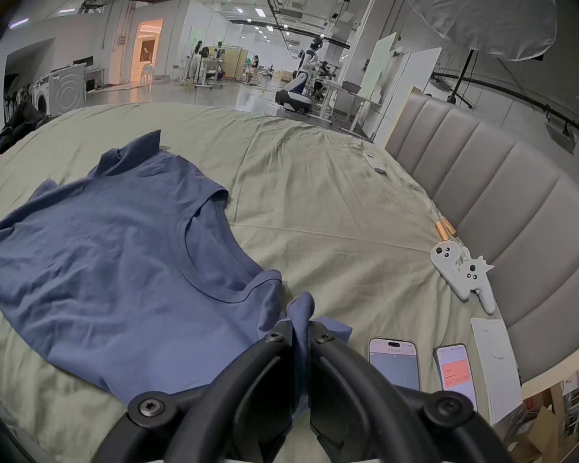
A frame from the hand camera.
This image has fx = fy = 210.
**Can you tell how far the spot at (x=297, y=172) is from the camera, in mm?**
465 mm

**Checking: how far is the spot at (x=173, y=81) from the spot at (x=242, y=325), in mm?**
7054 mm

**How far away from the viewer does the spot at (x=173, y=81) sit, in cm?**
440.6 cm

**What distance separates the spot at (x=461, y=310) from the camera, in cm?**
27.1 cm

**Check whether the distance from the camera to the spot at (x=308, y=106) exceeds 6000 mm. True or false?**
False

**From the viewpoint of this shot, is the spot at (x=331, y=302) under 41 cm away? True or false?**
True

